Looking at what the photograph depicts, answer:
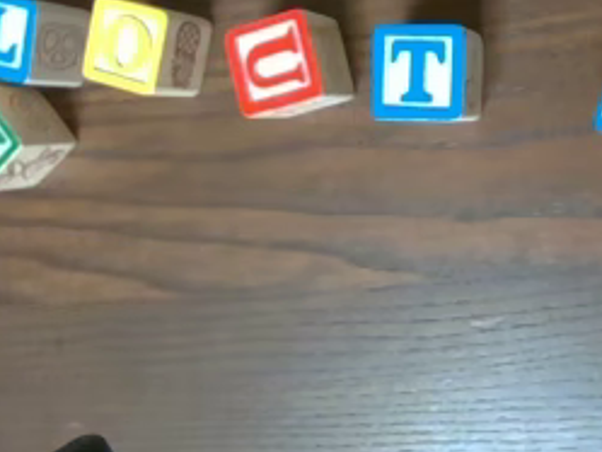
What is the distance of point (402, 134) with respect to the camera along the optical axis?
28.2 centimetres

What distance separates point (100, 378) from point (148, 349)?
2.7 cm

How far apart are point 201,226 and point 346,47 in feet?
0.299

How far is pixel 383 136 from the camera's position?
0.936ft

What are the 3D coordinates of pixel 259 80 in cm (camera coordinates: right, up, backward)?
(-1.2, 4.9, -26.9)

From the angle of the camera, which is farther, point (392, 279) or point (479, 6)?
point (392, 279)

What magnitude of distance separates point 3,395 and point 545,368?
23.5cm

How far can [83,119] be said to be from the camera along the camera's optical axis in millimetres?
337

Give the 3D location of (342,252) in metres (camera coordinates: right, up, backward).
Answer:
(0.017, -0.010, -0.298)

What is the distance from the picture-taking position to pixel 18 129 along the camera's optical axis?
0.316 m

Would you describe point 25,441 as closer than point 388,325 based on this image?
No

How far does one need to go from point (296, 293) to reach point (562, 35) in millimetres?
138

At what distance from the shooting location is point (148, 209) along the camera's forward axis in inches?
12.98

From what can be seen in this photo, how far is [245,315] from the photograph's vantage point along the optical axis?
31.8cm

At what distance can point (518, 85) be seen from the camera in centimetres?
26.2

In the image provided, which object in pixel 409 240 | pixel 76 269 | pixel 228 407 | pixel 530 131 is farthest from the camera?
pixel 76 269

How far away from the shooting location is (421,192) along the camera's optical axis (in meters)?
0.282

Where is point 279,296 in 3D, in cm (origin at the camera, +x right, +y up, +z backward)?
(-0.7, -2.7, -31.1)

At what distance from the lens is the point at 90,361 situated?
35.1cm

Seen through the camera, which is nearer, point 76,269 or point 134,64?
point 134,64

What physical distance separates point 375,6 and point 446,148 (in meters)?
0.057

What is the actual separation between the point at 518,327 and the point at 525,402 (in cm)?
2.8

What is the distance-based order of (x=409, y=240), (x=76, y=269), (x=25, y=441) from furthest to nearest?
1. (x=25, y=441)
2. (x=76, y=269)
3. (x=409, y=240)
